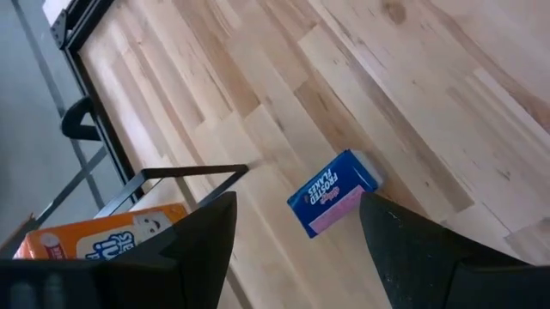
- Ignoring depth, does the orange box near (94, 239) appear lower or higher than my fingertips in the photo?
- lower
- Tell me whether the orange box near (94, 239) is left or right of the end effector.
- left
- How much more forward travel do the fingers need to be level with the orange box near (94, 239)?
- ~2.2in
